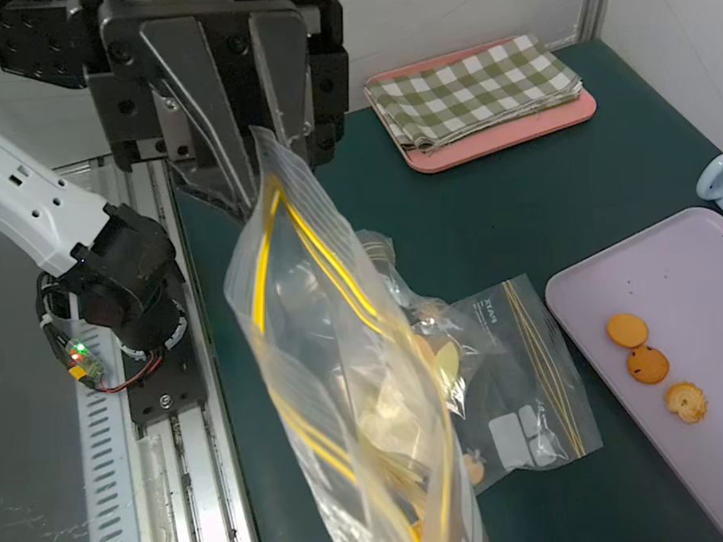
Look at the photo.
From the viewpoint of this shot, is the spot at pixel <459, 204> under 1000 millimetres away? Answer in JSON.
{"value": true}

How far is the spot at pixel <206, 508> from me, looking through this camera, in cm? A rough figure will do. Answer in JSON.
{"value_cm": 50}

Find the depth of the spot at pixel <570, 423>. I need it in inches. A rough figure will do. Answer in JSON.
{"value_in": 20}

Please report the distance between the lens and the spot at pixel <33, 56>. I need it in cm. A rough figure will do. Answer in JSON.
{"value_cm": 32}

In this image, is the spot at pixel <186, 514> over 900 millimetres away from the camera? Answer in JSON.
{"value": false}

